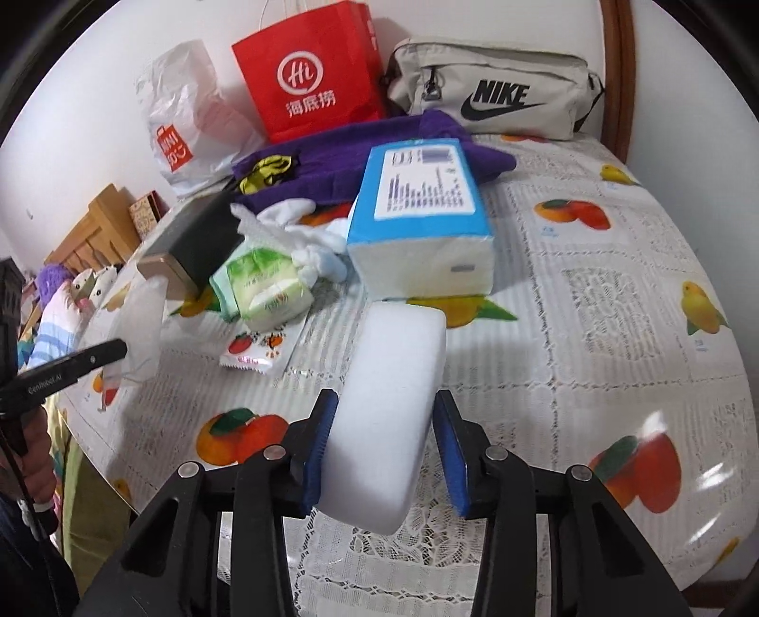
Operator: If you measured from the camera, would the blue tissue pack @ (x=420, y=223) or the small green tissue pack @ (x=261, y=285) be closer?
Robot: The blue tissue pack.
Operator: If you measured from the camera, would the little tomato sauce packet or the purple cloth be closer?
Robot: The little tomato sauce packet.
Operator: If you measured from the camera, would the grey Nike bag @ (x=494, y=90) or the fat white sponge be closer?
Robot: The fat white sponge.
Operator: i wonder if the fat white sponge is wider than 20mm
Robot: Yes.
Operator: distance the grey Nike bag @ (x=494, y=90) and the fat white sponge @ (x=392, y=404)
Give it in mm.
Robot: Roughly 474mm.
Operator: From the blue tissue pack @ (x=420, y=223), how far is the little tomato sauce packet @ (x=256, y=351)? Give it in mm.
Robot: Roughly 141mm.
